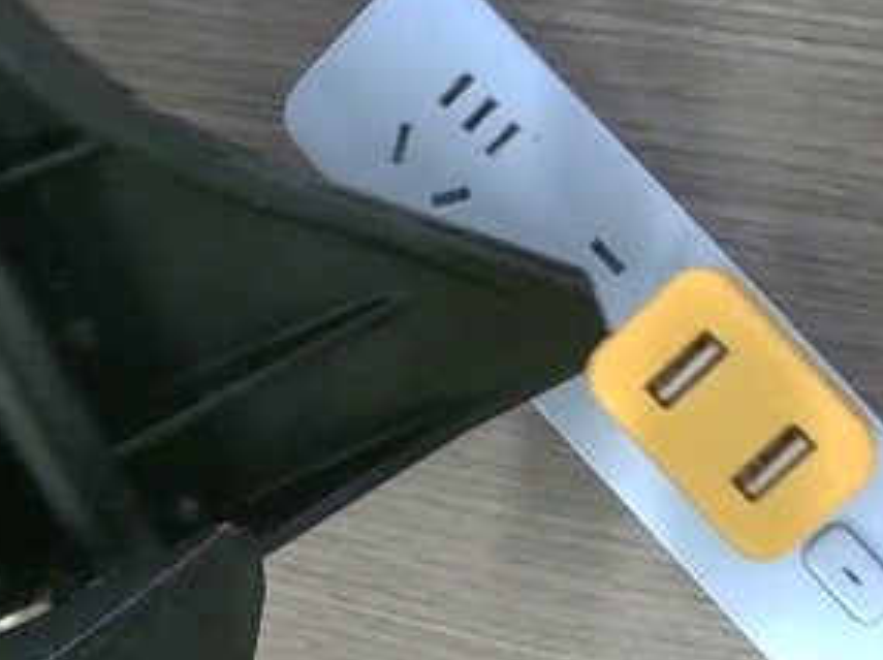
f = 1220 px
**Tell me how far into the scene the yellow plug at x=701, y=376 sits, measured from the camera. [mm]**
174

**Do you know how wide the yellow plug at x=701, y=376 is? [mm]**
26

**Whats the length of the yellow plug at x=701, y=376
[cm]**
4

